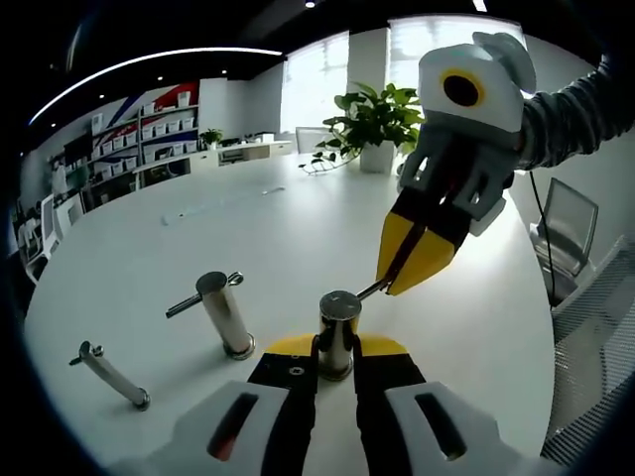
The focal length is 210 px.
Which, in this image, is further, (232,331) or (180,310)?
(232,331)

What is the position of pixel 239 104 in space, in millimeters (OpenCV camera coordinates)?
(-2345, -3533, 4158)

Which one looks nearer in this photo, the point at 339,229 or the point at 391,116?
the point at 339,229

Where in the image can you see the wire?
[369, 290]

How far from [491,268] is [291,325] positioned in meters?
0.27

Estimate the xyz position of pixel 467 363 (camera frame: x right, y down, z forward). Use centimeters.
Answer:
(10.8, 9.6, 12.0)

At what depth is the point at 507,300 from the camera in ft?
0.58

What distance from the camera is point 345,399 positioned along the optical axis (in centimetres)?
10.5

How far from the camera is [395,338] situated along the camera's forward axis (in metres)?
0.15

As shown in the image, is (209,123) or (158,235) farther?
(209,123)

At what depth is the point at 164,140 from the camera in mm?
3179

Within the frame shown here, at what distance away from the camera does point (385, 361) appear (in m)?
0.08

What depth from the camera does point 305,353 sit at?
0.09 metres

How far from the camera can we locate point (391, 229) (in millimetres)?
133

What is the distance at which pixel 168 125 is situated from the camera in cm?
305.9

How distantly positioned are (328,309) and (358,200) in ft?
1.21

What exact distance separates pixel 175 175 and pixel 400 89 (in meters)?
4.41

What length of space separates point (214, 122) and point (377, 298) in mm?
5554
